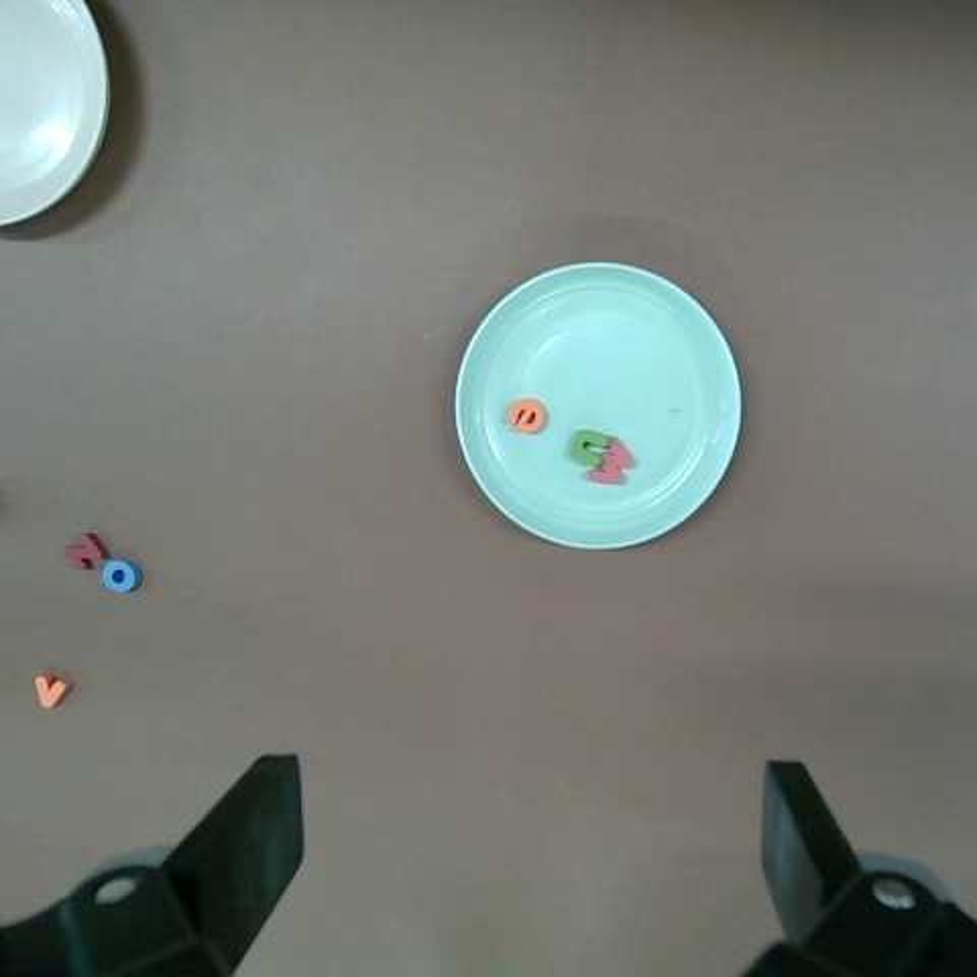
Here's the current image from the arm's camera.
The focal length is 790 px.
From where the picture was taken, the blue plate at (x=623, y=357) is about 56.2 centimeters away.
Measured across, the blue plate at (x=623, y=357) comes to 19.7 centimeters.
